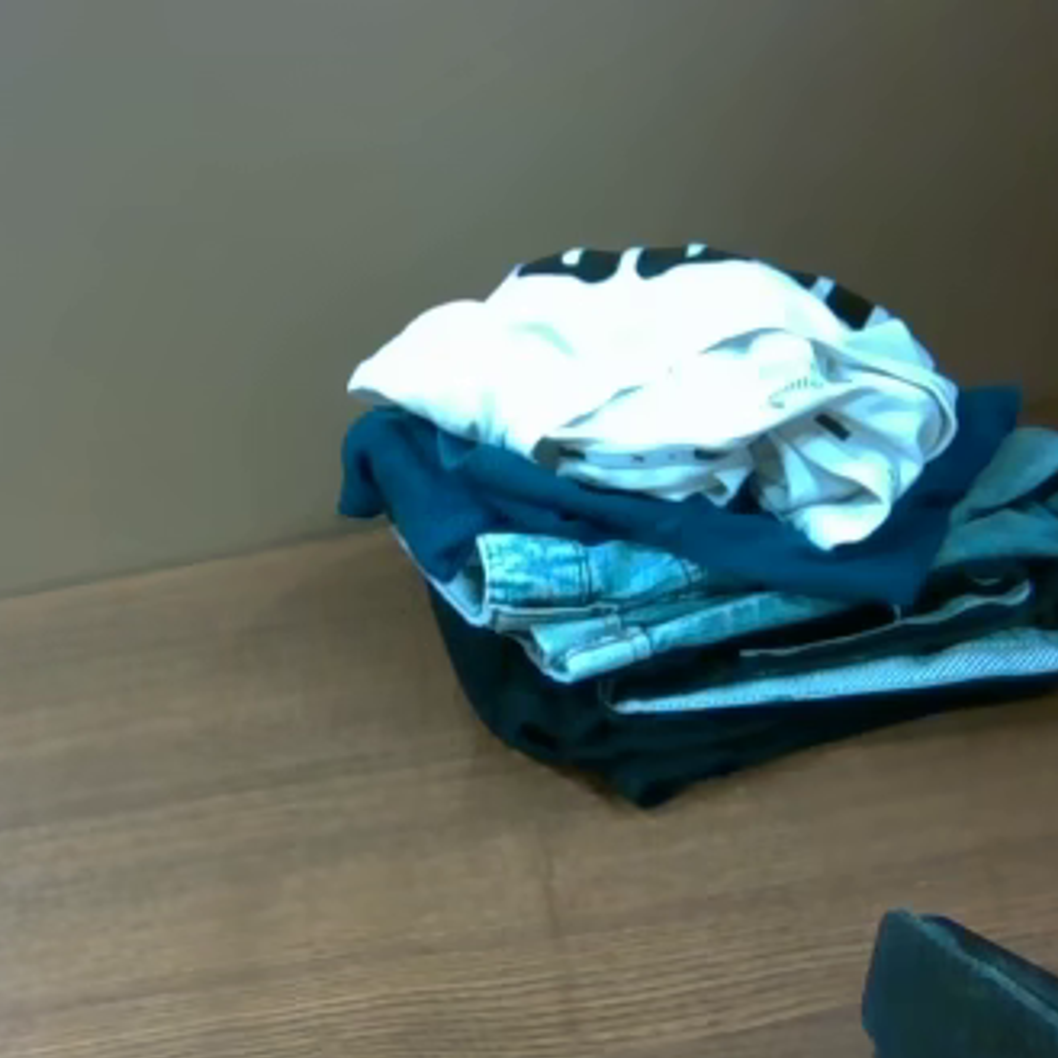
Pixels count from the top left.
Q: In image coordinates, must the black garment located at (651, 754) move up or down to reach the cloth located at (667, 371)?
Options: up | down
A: up
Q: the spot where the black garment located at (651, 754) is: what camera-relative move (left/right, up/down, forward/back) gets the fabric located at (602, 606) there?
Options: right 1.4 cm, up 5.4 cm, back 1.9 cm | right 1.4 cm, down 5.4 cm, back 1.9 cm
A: right 1.4 cm, down 5.4 cm, back 1.9 cm
